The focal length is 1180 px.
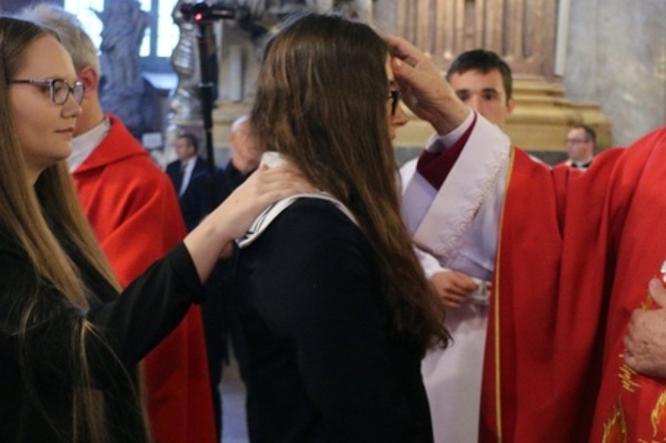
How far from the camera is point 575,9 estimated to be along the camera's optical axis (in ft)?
22.7

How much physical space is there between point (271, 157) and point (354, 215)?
17 centimetres

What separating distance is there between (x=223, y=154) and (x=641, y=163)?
16.1ft

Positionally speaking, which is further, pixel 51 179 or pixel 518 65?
pixel 518 65

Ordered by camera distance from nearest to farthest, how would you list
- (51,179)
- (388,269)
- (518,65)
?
(388,269), (51,179), (518,65)

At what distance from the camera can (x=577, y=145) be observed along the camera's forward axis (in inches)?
248

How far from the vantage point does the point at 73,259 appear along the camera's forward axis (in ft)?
7.34

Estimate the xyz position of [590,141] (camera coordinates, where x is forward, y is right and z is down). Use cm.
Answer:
(628, 139, -43)

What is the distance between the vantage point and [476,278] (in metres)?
2.75

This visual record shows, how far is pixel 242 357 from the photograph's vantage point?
5142 millimetres

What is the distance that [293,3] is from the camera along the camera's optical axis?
6.90m

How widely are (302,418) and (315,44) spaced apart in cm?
58

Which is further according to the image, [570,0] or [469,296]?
[570,0]

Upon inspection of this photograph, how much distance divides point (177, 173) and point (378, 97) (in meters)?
6.25

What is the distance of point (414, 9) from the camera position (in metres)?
6.86

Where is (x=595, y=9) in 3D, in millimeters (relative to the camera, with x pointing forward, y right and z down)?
(6909, 1559, -1264)

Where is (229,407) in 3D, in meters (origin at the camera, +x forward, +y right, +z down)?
(7.13, -0.62, 1.11)

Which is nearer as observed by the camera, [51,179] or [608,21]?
[51,179]

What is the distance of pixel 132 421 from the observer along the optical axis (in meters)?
2.15

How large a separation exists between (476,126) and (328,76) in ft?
2.29

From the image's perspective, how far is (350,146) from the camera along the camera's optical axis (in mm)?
1838

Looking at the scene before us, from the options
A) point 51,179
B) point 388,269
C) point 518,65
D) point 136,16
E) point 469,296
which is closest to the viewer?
point 388,269

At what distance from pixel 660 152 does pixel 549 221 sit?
0.27 m
